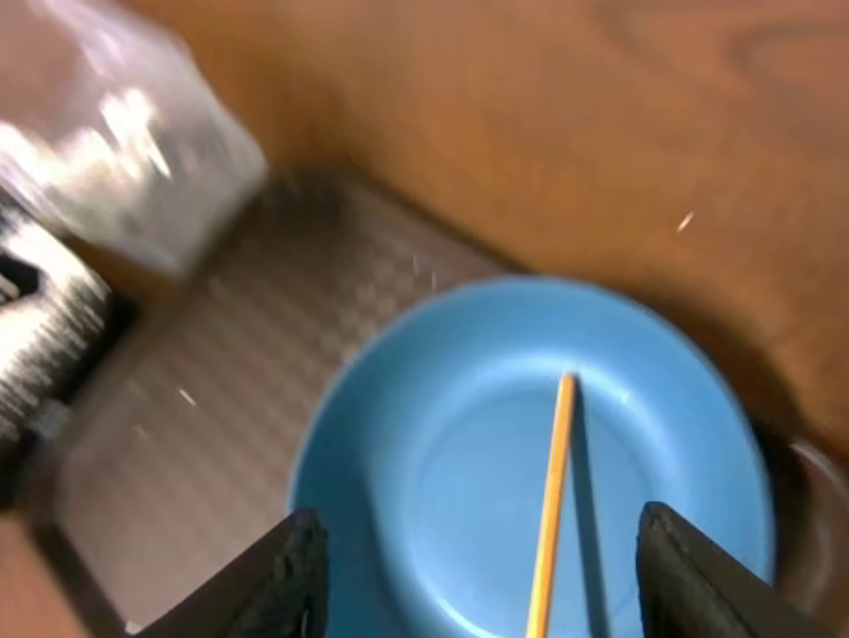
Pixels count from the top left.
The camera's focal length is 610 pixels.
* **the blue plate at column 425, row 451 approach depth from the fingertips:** 189 millimetres
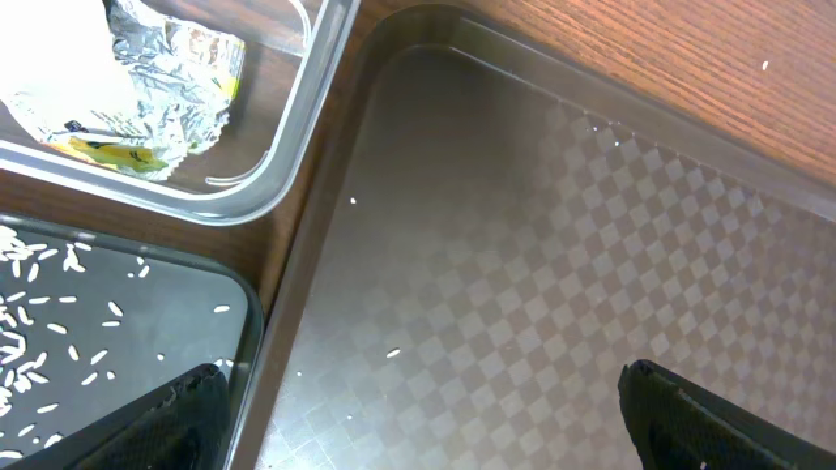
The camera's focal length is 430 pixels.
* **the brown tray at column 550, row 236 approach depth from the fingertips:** 142 millimetres
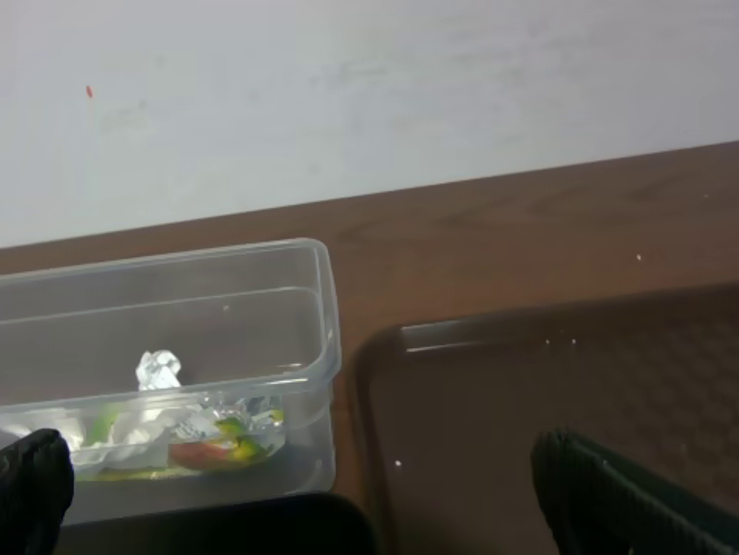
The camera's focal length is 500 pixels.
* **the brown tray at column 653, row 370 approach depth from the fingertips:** 185 millimetres
